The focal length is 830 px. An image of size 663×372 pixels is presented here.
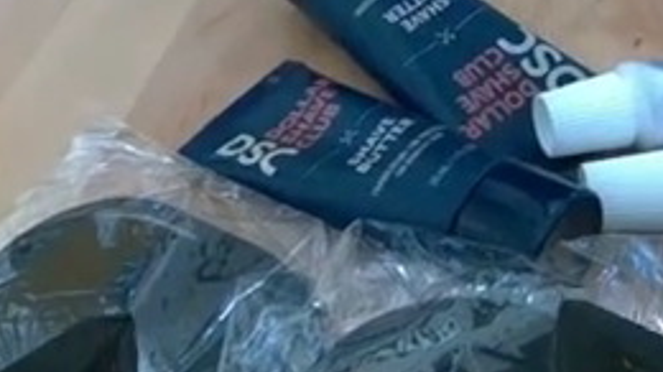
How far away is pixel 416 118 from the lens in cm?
19.1

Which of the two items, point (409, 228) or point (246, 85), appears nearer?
point (409, 228)

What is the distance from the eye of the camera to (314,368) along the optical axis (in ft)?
0.47

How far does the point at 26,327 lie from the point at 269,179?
0.211 feet

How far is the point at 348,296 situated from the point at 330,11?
0.09 metres

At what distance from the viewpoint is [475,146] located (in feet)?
0.59

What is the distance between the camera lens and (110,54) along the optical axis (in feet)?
0.84

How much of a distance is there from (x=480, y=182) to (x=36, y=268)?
102 mm

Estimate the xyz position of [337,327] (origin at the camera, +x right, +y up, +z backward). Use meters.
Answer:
(0.001, -0.026, -0.152)

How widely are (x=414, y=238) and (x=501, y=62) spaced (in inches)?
2.56

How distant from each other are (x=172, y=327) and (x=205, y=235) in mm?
29

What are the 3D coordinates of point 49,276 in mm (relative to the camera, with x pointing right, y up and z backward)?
(-65, -21, -186)

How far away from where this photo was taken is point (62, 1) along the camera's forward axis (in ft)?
0.91

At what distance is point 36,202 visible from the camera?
0.713ft

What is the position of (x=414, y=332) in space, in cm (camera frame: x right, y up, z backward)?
(1.4, -2.5, -14.3)

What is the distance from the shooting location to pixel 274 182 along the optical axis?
0.635ft

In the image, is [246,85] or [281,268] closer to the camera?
[281,268]

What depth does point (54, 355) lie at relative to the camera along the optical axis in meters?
0.09

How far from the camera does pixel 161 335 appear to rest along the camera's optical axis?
0.17 metres
